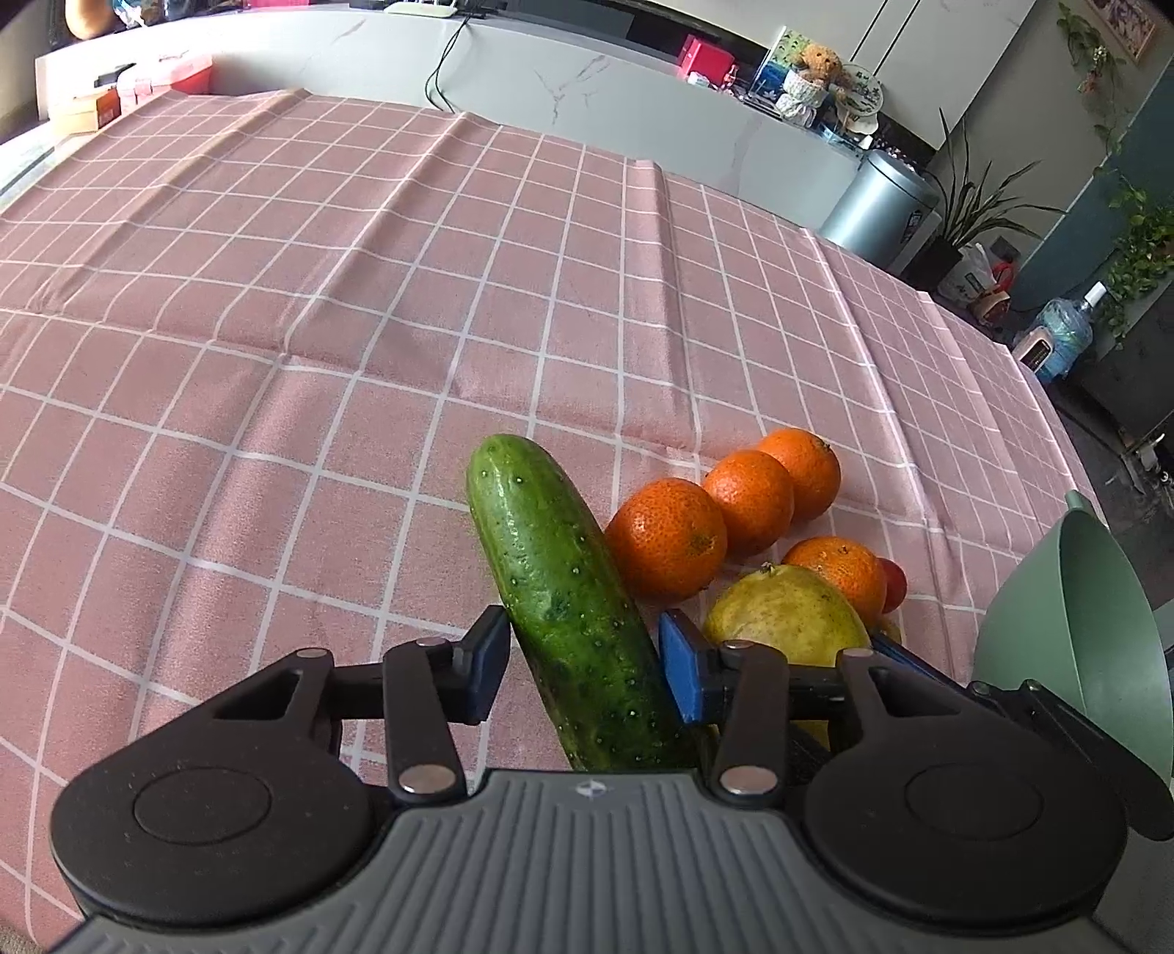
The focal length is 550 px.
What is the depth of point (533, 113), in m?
1.309
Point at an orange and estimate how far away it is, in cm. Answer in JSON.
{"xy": [752, 488], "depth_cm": 20.2}
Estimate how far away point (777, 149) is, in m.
1.355
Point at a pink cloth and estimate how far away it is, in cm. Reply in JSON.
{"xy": [271, 316], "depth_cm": 21.9}
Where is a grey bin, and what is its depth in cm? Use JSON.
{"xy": [878, 213], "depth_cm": 127.5}
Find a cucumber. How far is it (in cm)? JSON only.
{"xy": [580, 630], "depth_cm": 13.5}
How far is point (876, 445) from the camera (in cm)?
31.2
